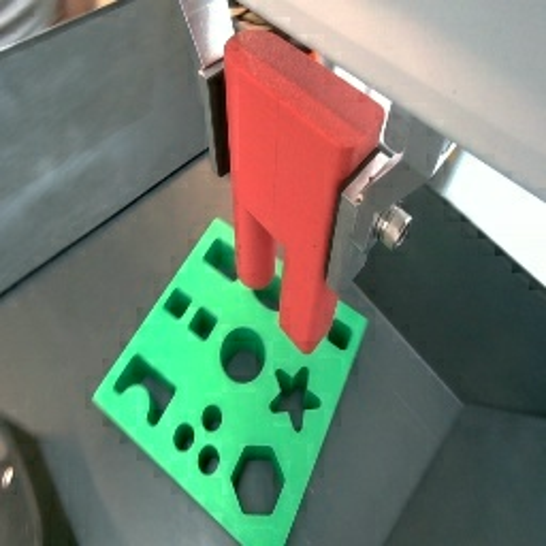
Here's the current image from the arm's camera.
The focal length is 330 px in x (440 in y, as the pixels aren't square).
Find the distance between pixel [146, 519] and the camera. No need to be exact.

14 inches

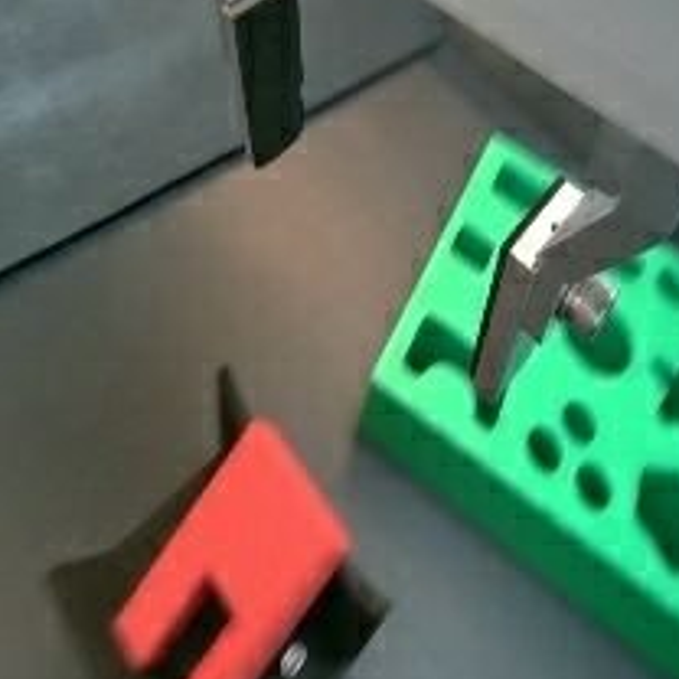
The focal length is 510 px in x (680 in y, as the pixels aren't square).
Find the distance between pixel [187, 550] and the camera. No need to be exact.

9 inches

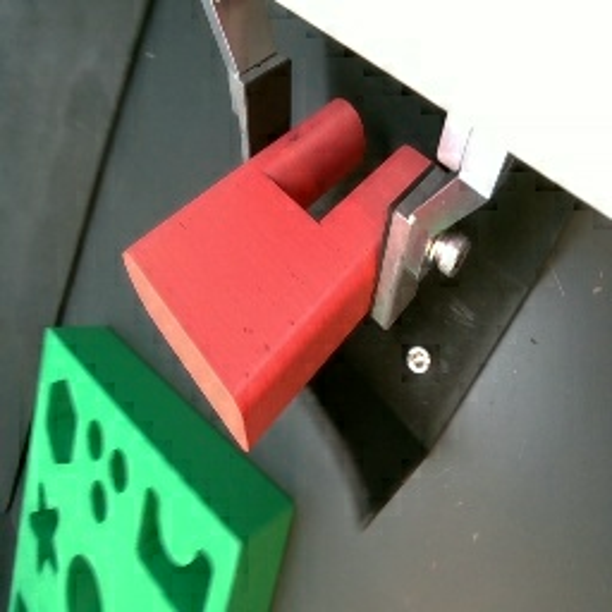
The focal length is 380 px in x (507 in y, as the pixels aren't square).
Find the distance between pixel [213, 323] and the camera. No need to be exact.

4 inches

